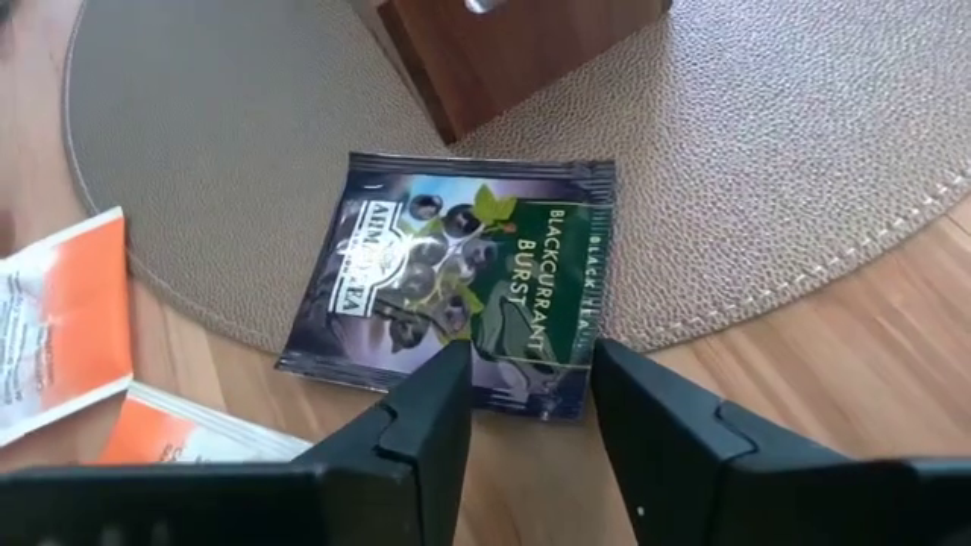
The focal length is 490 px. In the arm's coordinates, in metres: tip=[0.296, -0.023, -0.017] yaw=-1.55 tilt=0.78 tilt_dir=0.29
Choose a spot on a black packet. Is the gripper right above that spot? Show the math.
Black packet: at (454, 281)
Where the gripper would land: (542, 357)
Offset right in the picture ≈ -0.020 m
Offset up in the picture ≈ 0.018 m
Picture right, in the arm's axes = (cos(yaw), sin(yaw)) = (cos(-1.55), sin(-1.55)) = (0.021, -1.000)
Picture up, in the arm's axes = (-sin(yaw), cos(yaw)) = (1.000, 0.021)
Move = offset right × picture right + offset up × picture up = -0.020 × (0.021, -1.000) + 0.018 × (1.000, 0.021) = (0.018, 0.020) m
Target = tip + move = (0.296, -0.023) + (0.018, 0.020) = (0.314, -0.003) m
Distance to move = √(0.018² + 0.020²) = 0.027 m
Lined up (within 0.02 m)? 0.027 ≥ 0.02, so no
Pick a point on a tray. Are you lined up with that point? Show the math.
Tray: at (501, 44)
Where the gripper would land: (542, 357)
Offset right in the picture ≈ -0.003 m
Offset up in the picture ≈ 0.073 m
Picture right, in the arm's axes = (cos(yaw), sin(yaw)) = (cos(-1.55), sin(-1.55)) = (0.021, -1.000)
Picture up, in the arm's axes = (-sin(yaw), cos(yaw)) = (1.000, 0.021)
Move = offset right × picture right + offset up × picture up = -0.003 × (0.021, -1.000) + 0.073 × (1.000, 0.021) = (0.073, 0.005) m
Target = tip + move = (0.296, -0.023) + (0.073, 0.005) = (0.369, -0.018) m
Distance to move = √(0.073² + 0.005²) = 0.073 m
Lined up (within 0.02 m)? 0.073 ≥ 0.02, so no
